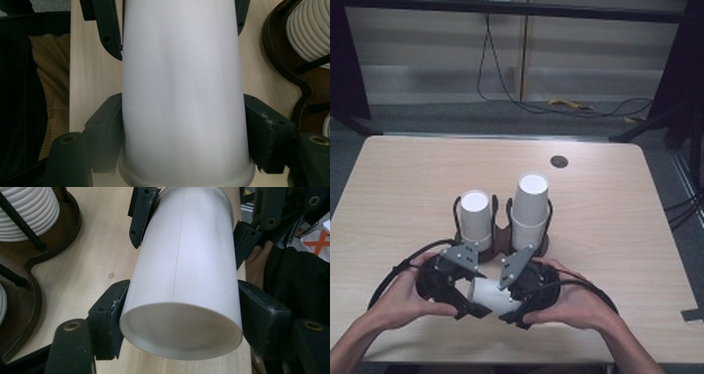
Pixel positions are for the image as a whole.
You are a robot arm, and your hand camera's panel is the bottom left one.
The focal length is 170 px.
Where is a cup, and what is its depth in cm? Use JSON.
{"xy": [183, 280], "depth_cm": 6.0}
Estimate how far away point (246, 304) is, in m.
0.077
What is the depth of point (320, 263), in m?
0.267
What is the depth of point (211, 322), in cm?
6.1
